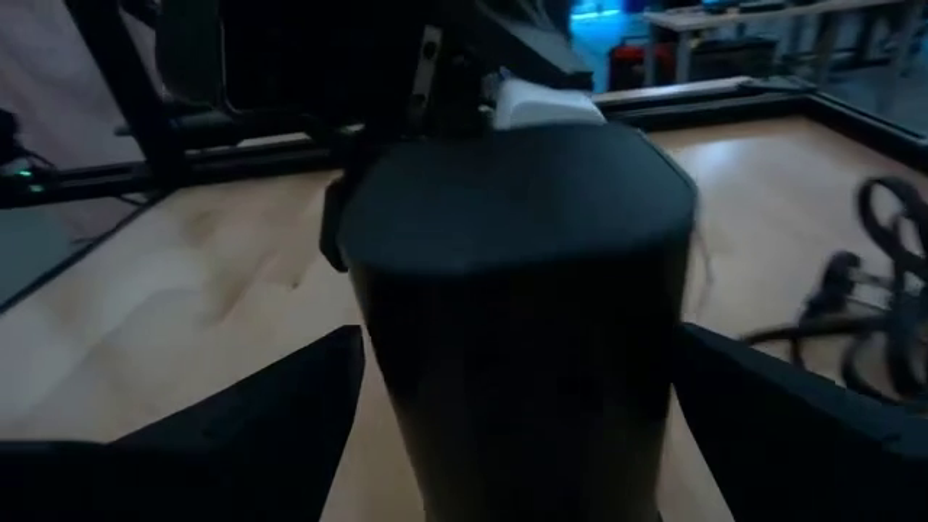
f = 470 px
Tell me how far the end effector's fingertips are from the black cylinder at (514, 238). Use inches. Around 1.7 in to the black cylinder at (514, 238).
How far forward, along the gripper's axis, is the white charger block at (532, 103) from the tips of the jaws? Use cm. 3.2 cm forward.
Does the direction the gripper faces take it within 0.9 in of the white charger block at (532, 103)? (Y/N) N
